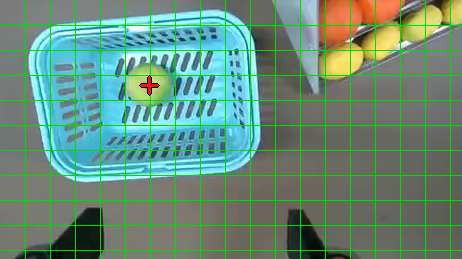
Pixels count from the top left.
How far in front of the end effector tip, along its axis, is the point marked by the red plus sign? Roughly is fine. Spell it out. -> forty-one centimetres
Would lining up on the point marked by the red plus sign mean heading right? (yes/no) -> no
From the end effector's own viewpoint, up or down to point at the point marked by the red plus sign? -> up
